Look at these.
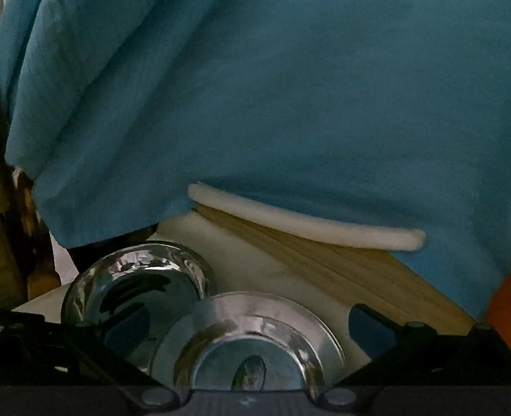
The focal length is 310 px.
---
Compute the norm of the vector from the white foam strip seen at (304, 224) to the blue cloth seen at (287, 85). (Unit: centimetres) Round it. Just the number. 13
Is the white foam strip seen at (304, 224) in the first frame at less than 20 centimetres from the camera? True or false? False.
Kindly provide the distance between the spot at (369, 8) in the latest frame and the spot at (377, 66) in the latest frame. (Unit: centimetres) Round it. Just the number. 5
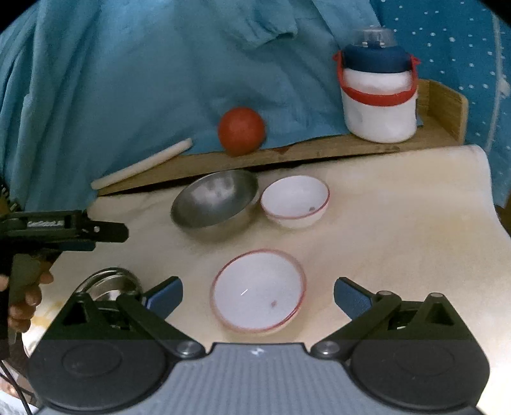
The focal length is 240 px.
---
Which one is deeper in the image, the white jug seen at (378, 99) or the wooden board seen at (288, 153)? wooden board
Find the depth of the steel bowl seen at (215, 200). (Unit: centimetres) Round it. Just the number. 34
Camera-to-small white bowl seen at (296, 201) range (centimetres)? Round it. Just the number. 32
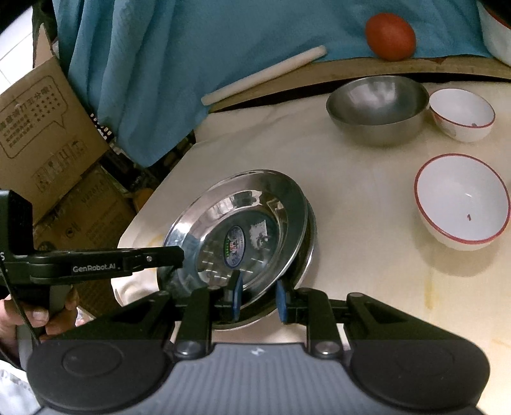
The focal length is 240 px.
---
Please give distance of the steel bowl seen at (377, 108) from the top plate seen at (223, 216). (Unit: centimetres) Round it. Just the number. 23
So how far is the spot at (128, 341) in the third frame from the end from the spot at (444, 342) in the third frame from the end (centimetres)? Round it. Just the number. 11
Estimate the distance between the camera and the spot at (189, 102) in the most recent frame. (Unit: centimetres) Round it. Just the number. 38
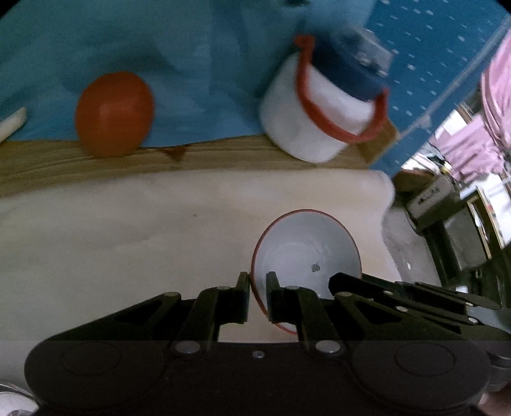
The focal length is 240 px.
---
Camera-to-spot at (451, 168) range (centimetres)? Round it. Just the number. 159
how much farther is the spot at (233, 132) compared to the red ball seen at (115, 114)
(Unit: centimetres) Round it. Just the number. 10
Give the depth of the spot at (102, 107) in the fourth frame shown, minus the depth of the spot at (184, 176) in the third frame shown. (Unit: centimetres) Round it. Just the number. -27
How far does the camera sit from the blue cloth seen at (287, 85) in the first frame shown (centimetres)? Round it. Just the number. 25
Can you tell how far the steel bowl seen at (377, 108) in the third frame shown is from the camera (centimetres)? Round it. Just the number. 25
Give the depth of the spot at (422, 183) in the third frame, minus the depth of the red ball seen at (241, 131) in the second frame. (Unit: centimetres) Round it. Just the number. -15
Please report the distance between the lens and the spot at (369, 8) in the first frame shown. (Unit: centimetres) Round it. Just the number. 18
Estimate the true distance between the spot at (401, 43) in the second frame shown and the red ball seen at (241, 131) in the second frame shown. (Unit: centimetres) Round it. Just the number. 30
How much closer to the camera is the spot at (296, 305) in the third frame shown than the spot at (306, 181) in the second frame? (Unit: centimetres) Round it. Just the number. 23
